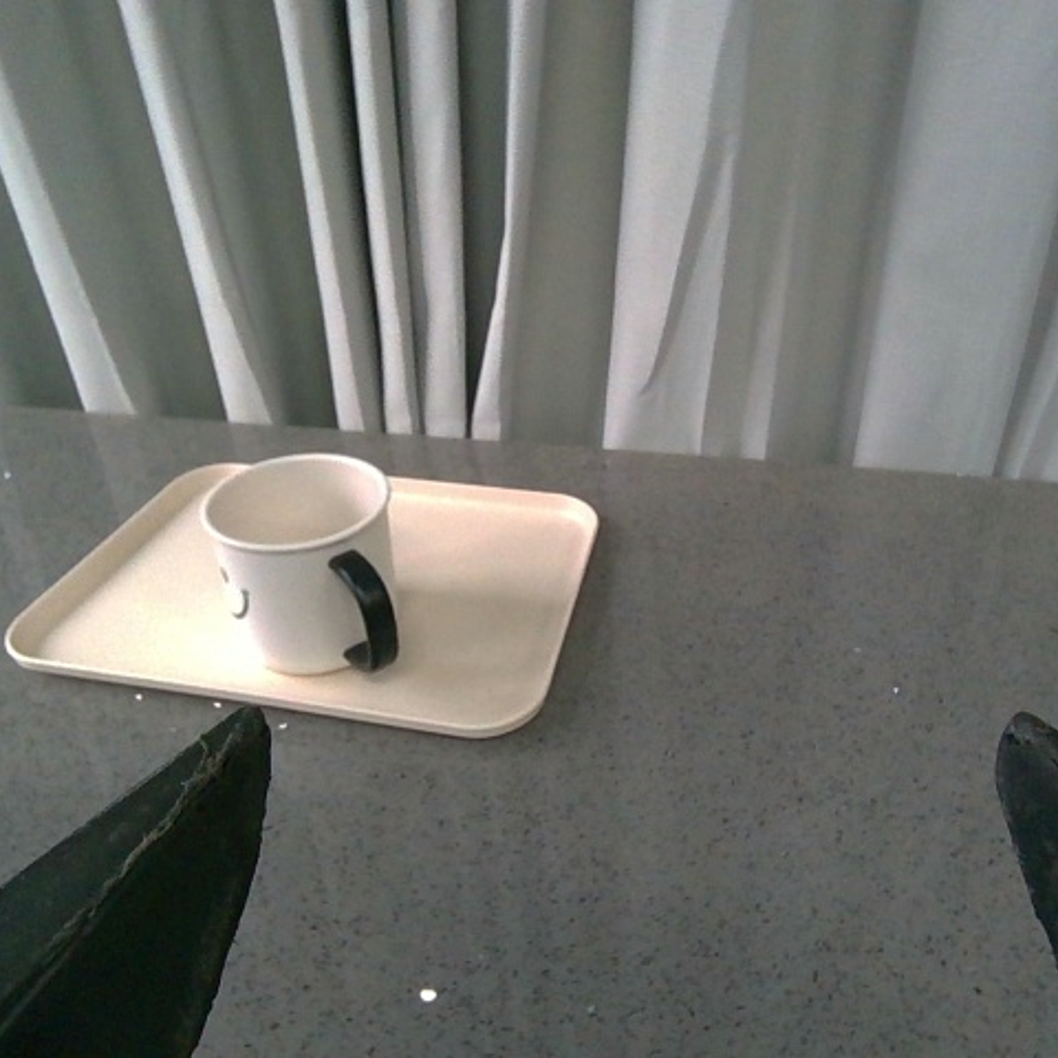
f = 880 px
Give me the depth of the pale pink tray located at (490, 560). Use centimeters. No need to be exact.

Around 56 centimeters

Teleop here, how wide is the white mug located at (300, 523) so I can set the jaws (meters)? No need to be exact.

Around 0.08 meters

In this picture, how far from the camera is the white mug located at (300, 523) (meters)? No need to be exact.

Around 0.49 meters

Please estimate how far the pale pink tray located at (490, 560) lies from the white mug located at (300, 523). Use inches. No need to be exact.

Around 5 inches

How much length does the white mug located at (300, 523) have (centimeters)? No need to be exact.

Around 12 centimeters

